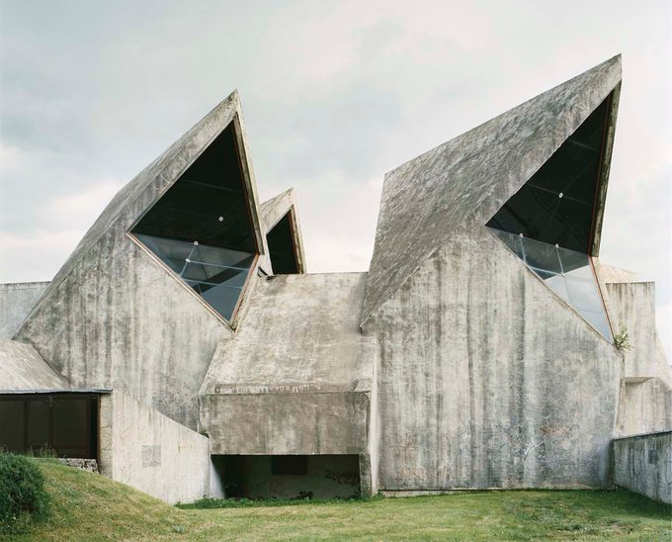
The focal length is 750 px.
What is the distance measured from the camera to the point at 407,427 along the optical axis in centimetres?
1967

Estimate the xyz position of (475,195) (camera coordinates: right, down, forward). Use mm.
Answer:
(3852, -2083, 20781)

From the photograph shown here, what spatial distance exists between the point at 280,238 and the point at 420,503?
62.4 feet

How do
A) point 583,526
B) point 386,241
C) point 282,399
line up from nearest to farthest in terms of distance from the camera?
point 583,526
point 282,399
point 386,241

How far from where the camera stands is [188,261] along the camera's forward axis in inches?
900

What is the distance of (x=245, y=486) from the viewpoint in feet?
67.9

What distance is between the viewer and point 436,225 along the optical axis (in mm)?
21531

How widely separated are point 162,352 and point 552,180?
1195 centimetres

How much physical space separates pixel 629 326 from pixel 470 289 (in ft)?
18.1

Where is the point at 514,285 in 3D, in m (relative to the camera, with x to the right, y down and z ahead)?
(4.73, 0.38, 20.00)

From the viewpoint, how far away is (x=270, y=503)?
58.4 feet

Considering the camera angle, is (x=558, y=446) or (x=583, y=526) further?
(x=558, y=446)

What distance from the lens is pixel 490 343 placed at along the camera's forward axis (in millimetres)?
19828

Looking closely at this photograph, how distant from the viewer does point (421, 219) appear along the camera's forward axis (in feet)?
76.0

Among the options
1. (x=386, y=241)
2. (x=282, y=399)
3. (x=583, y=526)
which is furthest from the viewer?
(x=386, y=241)

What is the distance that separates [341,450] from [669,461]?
7428 millimetres

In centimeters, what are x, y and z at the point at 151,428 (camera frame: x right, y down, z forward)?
(-384, 328, 1572)

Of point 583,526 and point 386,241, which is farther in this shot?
point 386,241

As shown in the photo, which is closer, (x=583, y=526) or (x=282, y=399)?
(x=583, y=526)

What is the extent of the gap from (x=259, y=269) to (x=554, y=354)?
10.1 m

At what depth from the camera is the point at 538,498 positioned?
17172mm

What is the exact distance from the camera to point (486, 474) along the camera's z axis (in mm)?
19219

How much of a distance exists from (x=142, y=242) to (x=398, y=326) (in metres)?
7.90
